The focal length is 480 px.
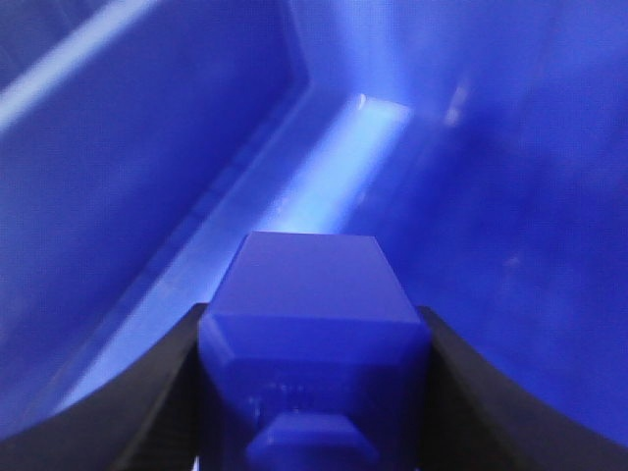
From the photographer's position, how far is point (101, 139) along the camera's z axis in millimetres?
303

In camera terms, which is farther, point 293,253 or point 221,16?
point 221,16

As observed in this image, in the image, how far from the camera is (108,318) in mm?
361

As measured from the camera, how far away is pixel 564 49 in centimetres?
32.7

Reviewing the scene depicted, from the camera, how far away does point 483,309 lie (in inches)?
13.17

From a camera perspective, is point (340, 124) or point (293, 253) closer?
point (293, 253)

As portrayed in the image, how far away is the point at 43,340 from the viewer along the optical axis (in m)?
0.320

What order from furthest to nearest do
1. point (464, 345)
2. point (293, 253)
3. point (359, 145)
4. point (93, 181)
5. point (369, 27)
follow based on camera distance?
point (359, 145), point (369, 27), point (93, 181), point (293, 253), point (464, 345)

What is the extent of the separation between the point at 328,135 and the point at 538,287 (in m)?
0.213

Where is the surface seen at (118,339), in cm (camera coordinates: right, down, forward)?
(-14.1, 8.6, 35.2)

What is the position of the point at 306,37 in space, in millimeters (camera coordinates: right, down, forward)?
(-6, -162, 432)

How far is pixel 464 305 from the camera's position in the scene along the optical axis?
0.338 m

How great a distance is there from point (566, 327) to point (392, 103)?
0.235 m

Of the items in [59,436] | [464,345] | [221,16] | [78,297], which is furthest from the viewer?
[221,16]

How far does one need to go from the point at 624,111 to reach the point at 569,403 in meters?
0.201

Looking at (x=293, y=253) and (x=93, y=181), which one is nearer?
(x=293, y=253)

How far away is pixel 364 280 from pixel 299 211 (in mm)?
286

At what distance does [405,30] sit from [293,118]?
0.130m

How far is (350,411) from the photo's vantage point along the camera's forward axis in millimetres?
89

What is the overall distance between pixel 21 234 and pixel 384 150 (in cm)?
27.8

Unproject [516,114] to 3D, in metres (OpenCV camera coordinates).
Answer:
(0.160, -0.083, 0.385)

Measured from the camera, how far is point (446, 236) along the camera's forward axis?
1.212ft

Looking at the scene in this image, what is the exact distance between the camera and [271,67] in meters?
0.431
